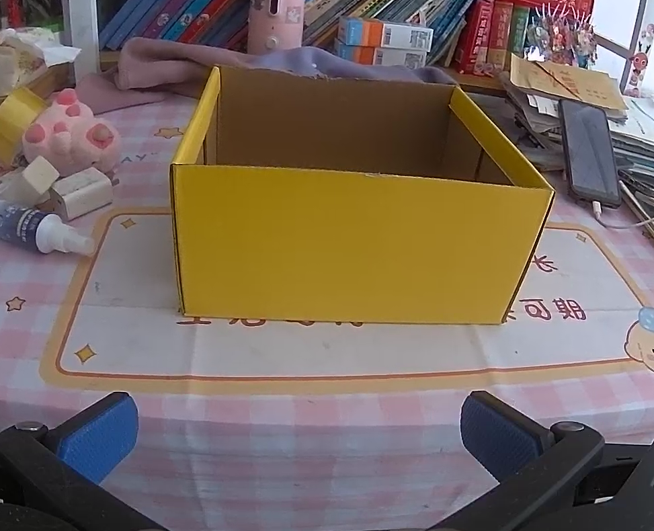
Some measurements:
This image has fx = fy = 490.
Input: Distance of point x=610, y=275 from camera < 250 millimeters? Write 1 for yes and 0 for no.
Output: 0
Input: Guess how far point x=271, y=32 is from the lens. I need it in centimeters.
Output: 69.9 centimeters or so.
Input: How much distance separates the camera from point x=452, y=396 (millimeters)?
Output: The depth is 316 millimeters.
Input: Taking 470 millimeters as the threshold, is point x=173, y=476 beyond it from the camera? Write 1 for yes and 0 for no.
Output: 0
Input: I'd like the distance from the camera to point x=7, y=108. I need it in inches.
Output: 16.8 inches.
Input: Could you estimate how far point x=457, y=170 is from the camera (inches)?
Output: Somewhere near 18.4 inches.
